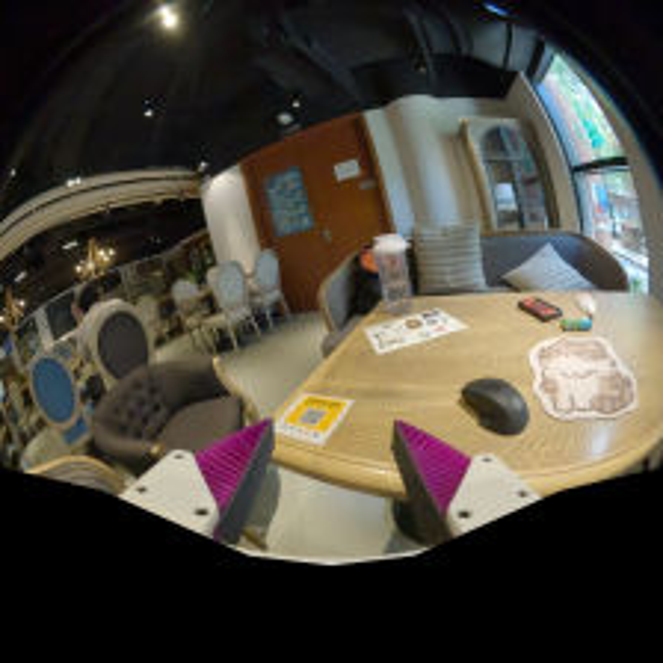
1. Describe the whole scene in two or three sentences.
A gripper with two purple-ridged fingers faces a light wooden table in what looks like a café, with a few small items and printed sheets on the tabletop. Behind it are a sofa with striped cushions, a brown door and a glass-fronted cabinet, with a window to the right. To the left, padded chairs fill a seating area under a dark ceiling with small spotlights.
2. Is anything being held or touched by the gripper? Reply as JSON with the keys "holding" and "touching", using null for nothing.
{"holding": null, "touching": null}
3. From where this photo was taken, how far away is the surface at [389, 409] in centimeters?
Depth: 37.1 centimeters.
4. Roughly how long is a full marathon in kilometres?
About 42 kilometres
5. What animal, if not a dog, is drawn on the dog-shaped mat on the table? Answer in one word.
Cat
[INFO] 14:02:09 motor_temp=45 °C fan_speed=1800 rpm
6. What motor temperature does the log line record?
The log line records a motor temperature of 45 °C.
